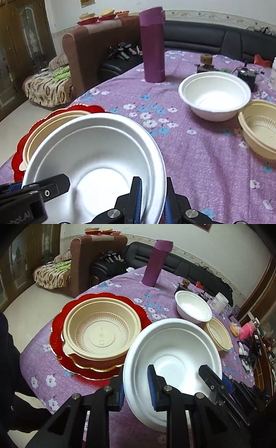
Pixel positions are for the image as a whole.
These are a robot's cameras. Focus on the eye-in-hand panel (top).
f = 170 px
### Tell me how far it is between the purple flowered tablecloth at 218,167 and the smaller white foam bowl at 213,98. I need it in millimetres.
192 millimetres.

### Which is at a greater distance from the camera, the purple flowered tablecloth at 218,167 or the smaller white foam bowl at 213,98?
The smaller white foam bowl.

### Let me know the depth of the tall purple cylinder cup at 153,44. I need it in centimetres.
43 centimetres.

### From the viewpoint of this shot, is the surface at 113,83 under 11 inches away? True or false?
False.

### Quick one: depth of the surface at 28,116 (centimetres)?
206 centimetres.

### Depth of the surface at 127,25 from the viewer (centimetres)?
161 centimetres.

